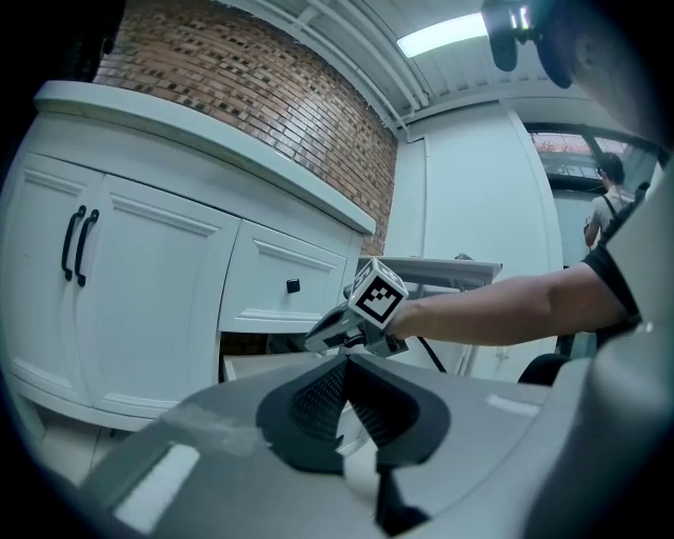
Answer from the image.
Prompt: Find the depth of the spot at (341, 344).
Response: around 10.0 inches

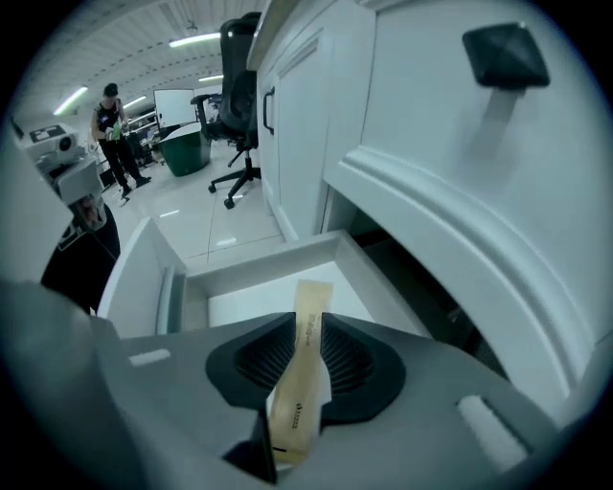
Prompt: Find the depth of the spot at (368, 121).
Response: around 3.3 inches

